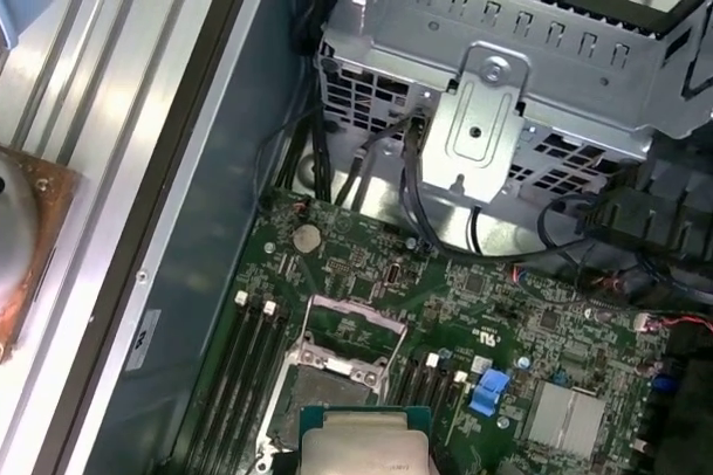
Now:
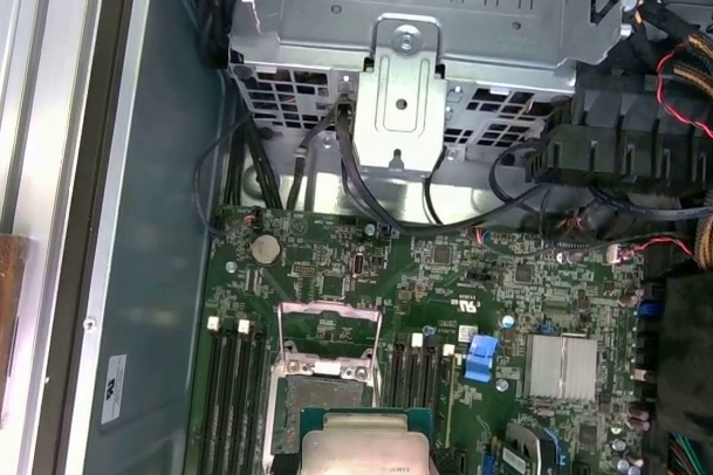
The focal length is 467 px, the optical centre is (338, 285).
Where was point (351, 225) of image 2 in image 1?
[394, 234]
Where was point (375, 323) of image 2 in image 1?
[397, 335]
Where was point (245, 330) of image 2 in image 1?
[270, 311]
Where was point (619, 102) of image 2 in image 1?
[687, 178]
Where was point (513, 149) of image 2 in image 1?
[567, 197]
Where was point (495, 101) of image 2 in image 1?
[565, 149]
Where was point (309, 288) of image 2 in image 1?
[339, 285]
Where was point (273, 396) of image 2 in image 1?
[281, 380]
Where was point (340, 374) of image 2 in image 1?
[349, 375]
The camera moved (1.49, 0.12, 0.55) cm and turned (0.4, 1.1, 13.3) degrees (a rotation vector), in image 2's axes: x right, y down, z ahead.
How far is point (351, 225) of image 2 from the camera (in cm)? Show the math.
Match in image 1: (394, 234)
Lens distortion: small
Without the rotation = (394, 234) rotated by (-0.4, -1.1, -13.3) degrees = (372, 227)
Shift in x = 372 - 351 = 21 px
Pixels from centre = 372 - 338 = 34 px
Depth = (focal length * move right - pixels from centre * move ahead) / shift = (467 * 1.49 - 34 * 0.55) / 21 = (695.83 - 18.7) / 21 = 677.13 / 21 = 32.2 cm
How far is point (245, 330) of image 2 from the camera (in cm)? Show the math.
Match in image 1: (270, 311)
Lens distortion: small
Without the rotation = (270, 311) rotated by (-0.4, -1.1, -13.3) degrees = (269, 330)
Shift in x = 269 - 245 = 24 px
Pixels from centre = 269 - 338 = -69 px
Depth = (focal length * move right - pixels from centre * move ahead) / shift = (467 * 1.49 - (-69) * 0.55) / 24 = (695.83 - (-37.95)) / 24 = 733.78 / 24 = 30.6 cm
